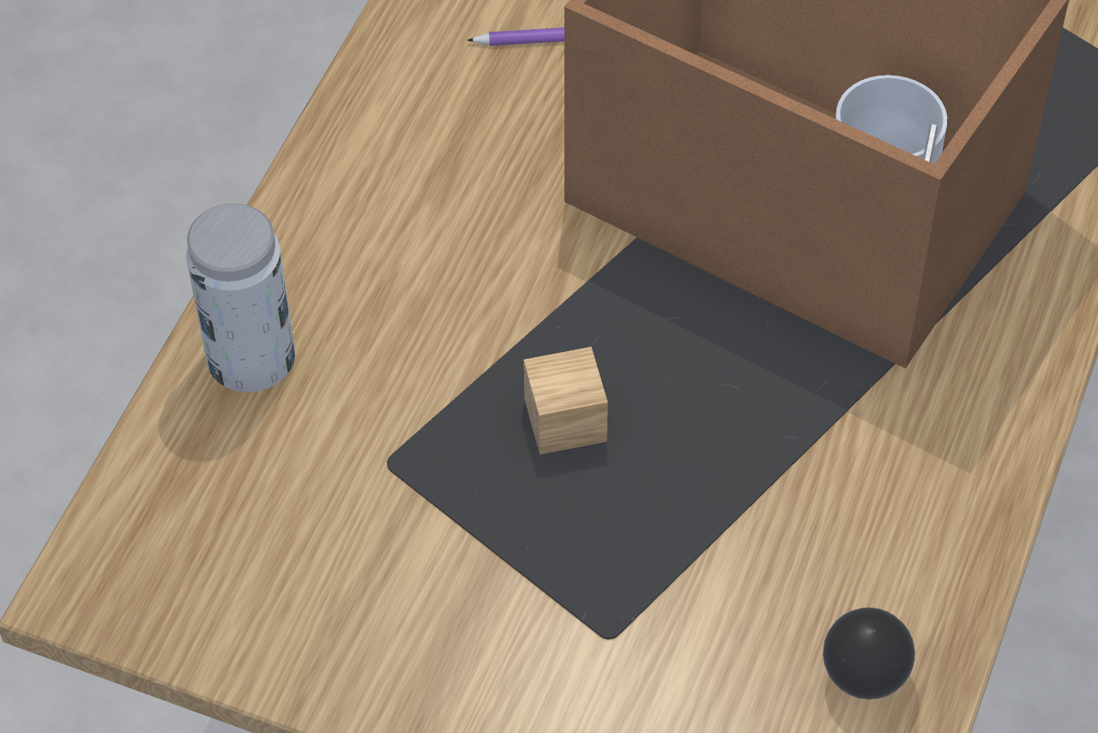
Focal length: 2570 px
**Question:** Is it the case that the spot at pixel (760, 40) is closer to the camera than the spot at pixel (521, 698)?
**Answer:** no

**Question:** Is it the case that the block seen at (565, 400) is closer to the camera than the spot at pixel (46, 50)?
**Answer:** yes

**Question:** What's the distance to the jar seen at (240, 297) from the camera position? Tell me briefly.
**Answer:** Close to 1.81 m.

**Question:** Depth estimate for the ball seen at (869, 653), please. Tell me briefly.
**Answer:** Approximately 1.71 m.

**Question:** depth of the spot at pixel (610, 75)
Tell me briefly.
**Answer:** That's 1.86 m.

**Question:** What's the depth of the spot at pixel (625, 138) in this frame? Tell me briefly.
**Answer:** Somewhere near 1.90 m.

